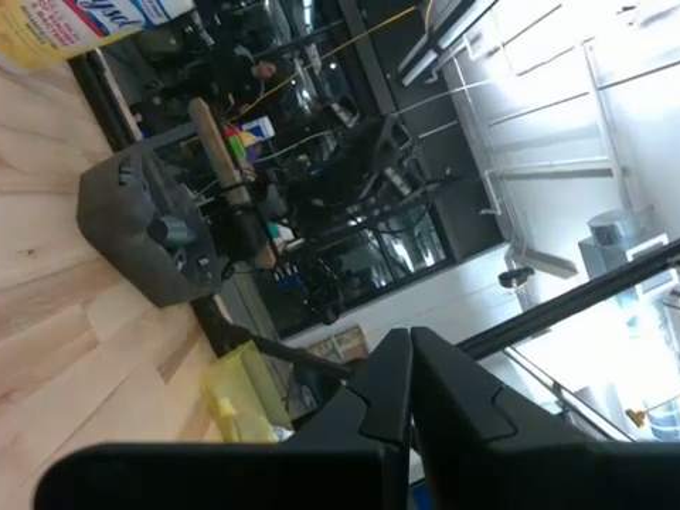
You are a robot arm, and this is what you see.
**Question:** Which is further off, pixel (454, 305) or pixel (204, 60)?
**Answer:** Pixel (454, 305).

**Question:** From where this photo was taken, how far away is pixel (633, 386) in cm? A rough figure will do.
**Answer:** 351 cm.

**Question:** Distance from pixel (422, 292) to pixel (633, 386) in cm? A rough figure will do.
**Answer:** 230 cm.

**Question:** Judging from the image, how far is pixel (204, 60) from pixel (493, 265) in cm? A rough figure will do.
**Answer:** 373 cm.

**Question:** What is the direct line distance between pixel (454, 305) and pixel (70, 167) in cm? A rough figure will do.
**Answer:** 497 cm.

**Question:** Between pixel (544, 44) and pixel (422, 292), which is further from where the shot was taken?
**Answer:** Pixel (422, 292).

